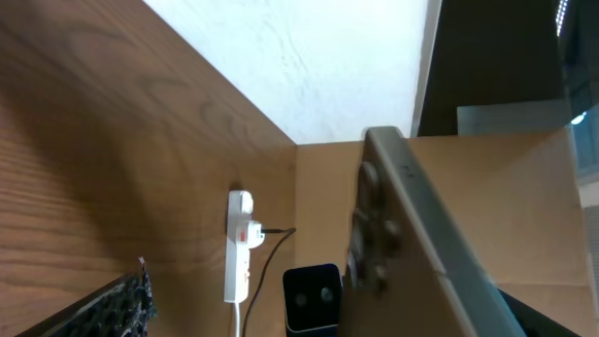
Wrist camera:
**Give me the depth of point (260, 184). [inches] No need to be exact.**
31 inches

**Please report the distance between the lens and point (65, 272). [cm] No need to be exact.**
32 centimetres

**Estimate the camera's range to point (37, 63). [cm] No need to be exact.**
31 centimetres

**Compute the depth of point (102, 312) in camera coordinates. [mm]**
78 millimetres

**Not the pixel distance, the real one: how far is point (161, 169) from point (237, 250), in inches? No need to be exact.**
9 inches

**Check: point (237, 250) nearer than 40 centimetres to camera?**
No

